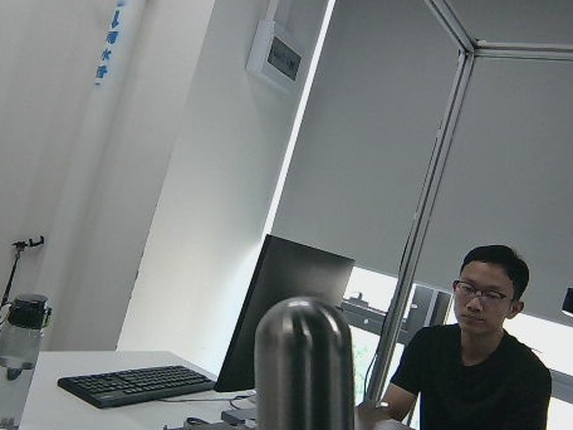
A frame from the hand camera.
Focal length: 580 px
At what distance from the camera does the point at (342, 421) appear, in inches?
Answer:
4.6 inches
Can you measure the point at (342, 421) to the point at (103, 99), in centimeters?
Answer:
261.2 centimeters
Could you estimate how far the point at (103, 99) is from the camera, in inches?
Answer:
100.1 inches
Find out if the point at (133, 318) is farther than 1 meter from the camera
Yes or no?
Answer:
Yes
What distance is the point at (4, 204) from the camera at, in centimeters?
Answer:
263.1 centimeters
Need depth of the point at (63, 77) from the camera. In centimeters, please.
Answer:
274.5 centimeters
